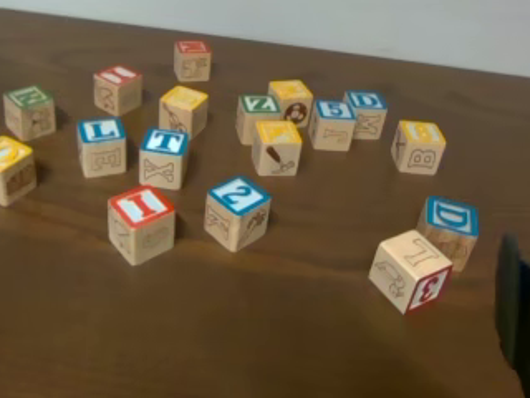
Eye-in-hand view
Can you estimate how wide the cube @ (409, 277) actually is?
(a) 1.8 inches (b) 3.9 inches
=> (a) 1.8 inches
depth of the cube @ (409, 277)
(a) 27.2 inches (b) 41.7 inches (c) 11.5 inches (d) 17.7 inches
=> (c) 11.5 inches
